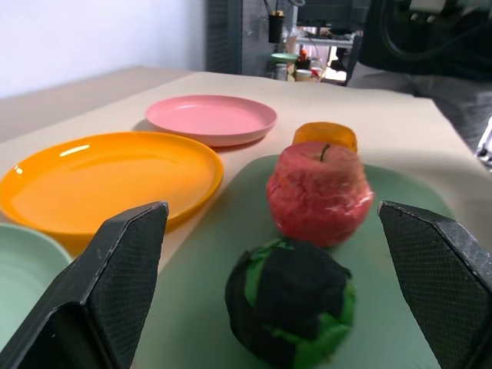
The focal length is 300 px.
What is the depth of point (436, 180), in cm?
34.6
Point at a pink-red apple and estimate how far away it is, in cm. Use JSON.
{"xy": [320, 194], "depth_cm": 20.6}
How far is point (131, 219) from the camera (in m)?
0.077
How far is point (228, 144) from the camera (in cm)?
39.6
